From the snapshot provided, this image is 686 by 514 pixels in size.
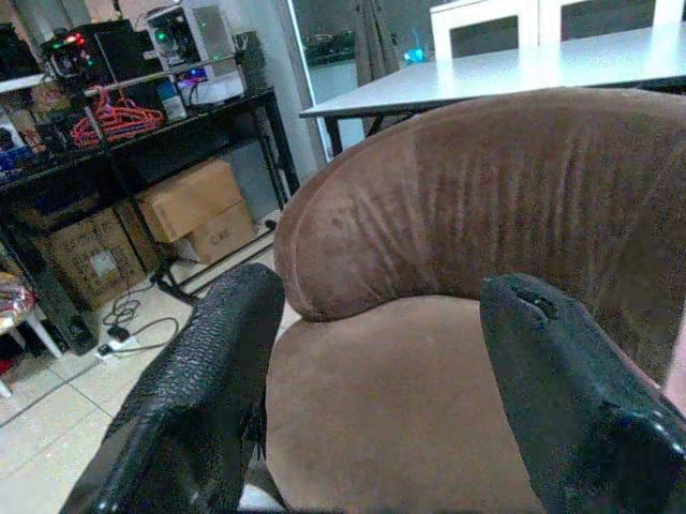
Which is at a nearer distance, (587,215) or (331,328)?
(587,215)

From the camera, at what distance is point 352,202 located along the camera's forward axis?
86.0 cm

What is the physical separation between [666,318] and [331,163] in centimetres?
62.7

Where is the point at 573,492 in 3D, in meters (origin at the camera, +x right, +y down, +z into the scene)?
(0.035, 0.036, 0.066)

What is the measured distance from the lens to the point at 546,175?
0.711 meters

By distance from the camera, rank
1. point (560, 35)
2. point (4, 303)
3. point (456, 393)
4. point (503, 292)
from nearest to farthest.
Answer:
point (503, 292) < point (456, 393) < point (560, 35) < point (4, 303)

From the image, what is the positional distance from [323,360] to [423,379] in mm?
188

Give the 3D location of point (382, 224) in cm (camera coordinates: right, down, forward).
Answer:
(7.2, -6.5, 86.9)

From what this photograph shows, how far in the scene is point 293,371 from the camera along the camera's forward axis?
78.1cm

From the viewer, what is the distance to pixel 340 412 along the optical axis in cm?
65.8

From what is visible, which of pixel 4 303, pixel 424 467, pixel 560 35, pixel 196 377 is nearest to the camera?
pixel 196 377

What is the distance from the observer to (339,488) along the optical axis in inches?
22.51

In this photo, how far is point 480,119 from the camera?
800 millimetres

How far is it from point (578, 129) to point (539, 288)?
28.20 inches

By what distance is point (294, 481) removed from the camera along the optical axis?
0.614 metres

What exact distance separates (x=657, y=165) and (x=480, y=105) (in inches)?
13.06

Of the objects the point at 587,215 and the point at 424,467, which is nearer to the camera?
the point at 424,467

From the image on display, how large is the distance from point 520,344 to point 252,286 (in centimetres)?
5.2

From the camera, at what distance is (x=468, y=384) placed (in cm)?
65.2

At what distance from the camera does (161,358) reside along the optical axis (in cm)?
6.6

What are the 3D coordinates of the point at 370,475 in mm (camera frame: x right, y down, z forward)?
(32, 286, 567)

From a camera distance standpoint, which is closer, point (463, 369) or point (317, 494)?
point (317, 494)

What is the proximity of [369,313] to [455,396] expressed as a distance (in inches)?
11.78
